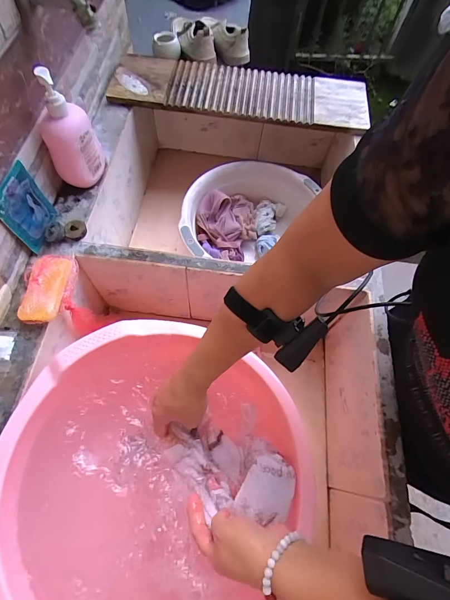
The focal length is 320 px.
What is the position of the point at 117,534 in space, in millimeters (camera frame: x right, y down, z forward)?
(-132, 288, 395)

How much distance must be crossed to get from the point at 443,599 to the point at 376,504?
0.726 ft

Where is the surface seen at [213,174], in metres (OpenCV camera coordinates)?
(-0.027, -0.296, 0.758)

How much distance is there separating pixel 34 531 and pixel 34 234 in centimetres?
41.5

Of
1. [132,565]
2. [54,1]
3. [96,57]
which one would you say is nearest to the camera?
[132,565]

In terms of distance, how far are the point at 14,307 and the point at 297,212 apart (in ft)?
2.169

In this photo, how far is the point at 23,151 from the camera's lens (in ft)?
1.598

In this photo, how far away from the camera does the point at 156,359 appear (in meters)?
0.500

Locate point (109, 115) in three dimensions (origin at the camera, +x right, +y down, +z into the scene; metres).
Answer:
(-0.253, -0.406, 0.706)

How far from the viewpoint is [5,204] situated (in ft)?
1.504

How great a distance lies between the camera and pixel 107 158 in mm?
641

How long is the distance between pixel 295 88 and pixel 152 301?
0.604 m

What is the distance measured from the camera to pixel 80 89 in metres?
0.636

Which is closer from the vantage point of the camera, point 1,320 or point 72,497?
point 72,497

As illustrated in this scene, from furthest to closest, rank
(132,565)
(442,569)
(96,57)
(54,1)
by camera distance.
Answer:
(96,57), (54,1), (132,565), (442,569)

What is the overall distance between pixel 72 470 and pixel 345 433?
417 millimetres

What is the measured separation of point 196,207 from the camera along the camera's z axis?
0.735m

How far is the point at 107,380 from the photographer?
0.487m

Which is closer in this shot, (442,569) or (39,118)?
(442,569)

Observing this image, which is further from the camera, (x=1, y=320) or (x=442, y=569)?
(x=1, y=320)

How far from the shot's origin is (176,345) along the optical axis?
50.0cm

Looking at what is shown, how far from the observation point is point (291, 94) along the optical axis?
2.472ft

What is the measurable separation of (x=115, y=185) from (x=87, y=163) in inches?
4.52
